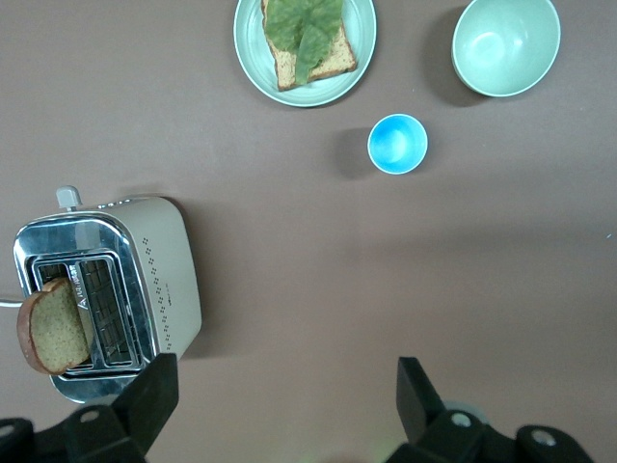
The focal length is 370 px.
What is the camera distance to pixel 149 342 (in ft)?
1.518

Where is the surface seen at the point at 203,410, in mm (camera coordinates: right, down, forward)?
(-197, 320, 680)

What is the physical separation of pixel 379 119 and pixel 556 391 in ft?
1.810

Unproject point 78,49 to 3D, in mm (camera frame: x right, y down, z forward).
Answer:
(-350, -279, 556)

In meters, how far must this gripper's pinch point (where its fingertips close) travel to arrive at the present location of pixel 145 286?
0.342

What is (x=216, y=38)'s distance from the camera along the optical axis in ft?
1.784

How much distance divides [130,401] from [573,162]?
650 millimetres

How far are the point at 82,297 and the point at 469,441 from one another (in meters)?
0.480

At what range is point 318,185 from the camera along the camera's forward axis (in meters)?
0.583

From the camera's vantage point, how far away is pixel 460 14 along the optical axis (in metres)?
0.522

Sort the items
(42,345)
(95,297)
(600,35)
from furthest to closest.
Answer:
1. (600,35)
2. (95,297)
3. (42,345)

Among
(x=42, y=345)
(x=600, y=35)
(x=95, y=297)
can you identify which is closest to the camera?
(x=42, y=345)

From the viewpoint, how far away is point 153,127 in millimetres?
576

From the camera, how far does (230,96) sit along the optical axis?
561 millimetres

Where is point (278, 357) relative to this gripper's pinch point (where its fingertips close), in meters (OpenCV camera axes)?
(-0.048, 0.150, 0.485)

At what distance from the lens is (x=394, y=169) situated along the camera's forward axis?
52.0 cm

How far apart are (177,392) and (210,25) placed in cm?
54.5

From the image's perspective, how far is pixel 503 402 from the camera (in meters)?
0.647

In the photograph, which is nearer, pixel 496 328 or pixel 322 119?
pixel 322 119

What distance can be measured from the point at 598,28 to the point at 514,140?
0.178m

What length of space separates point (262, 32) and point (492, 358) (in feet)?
2.075

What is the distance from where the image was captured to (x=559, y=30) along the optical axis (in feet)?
1.570

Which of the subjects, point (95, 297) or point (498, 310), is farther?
point (498, 310)

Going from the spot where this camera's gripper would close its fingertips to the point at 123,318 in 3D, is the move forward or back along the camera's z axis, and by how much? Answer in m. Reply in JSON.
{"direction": "forward", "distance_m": 0.295}

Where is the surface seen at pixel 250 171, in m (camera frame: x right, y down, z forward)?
(-0.096, -0.101, 0.583)

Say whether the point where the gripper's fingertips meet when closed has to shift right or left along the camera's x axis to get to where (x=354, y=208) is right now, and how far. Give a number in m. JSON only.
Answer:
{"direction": "right", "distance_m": 0.077}

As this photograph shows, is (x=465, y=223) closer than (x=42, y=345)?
No
